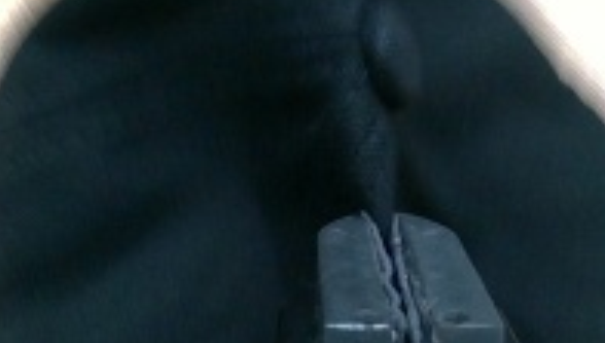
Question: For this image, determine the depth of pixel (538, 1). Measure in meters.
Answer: 0.293 m

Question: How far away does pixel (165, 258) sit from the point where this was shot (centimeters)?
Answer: 16.1 cm

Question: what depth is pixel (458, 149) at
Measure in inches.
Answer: 6.4 in

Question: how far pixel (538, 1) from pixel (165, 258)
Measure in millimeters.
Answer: 210 mm

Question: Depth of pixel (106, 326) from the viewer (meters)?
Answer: 0.155 m

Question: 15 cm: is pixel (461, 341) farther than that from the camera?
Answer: nope

